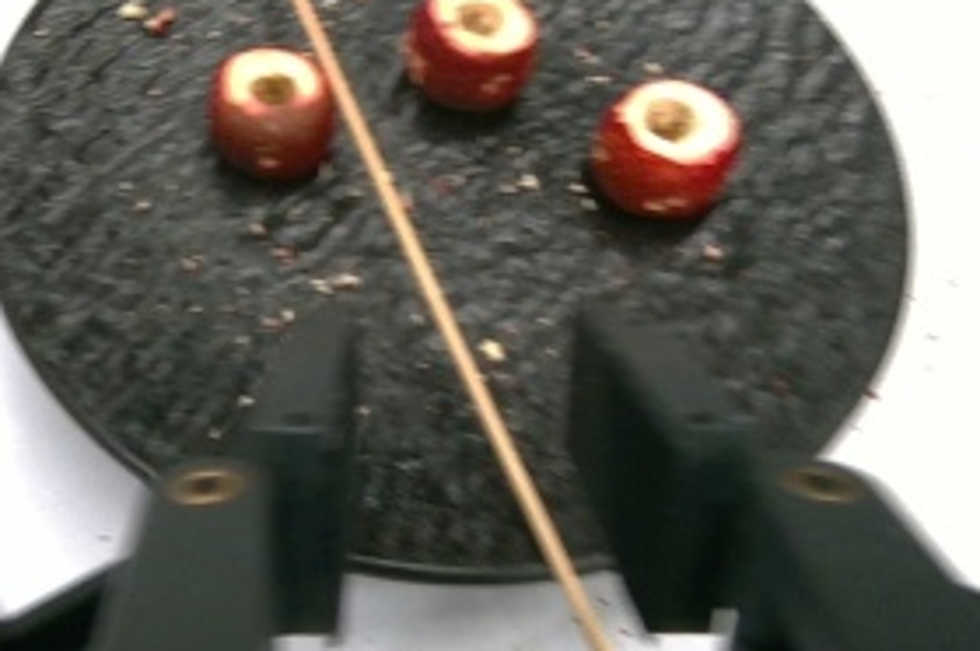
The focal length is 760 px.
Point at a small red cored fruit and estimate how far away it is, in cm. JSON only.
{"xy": [267, 89], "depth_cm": 17.3}
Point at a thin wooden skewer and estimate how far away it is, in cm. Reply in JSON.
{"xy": [551, 547], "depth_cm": 12.9}
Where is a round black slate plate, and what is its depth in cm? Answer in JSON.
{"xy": [159, 260], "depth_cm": 16.1}
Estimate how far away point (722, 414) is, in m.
0.076
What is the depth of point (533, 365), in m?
0.158
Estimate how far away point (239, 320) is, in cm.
15.7
